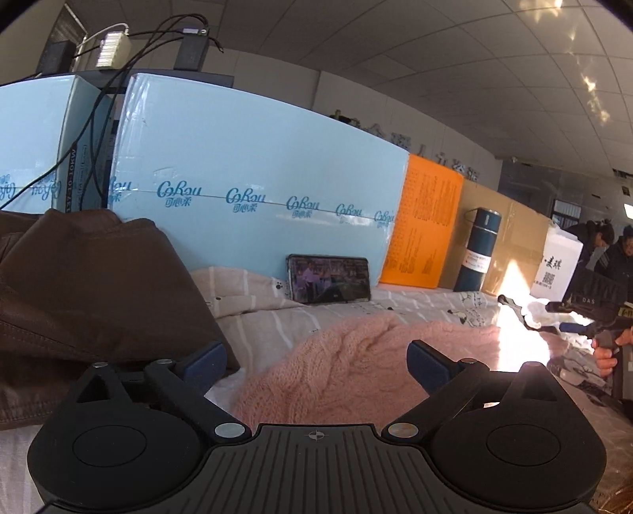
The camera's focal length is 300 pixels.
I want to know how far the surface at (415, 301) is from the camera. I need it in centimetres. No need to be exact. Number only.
53
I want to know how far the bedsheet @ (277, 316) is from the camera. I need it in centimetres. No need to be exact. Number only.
35
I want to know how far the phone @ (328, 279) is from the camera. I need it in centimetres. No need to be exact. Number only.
46
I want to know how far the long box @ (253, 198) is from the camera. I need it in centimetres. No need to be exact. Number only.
37
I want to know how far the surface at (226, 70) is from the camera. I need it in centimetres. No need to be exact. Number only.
315
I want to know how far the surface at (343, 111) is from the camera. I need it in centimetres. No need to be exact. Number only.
390
